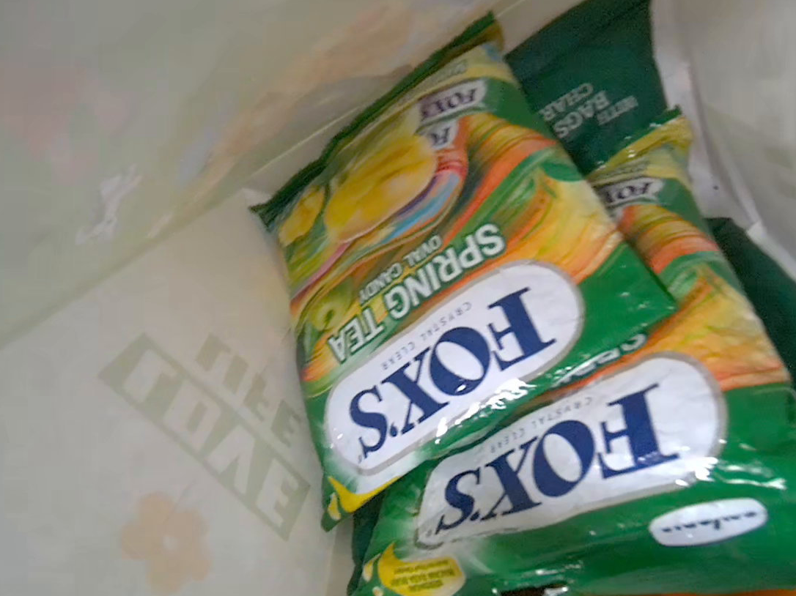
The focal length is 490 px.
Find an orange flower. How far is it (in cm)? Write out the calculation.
Position in the image: (162, 541)
Edge pixels: (139, 504), (197, 580)
Size in pixels = √((197 - 139)² + (580 - 504)²) = 96 px
Physical size ≈ 2.4 cm
Depth = focal length × physical size / size in pixels = 490 × 2.4 / 96 = 12.2 cm
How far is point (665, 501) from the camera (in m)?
0.116
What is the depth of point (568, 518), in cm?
12.6
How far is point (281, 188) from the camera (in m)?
0.223
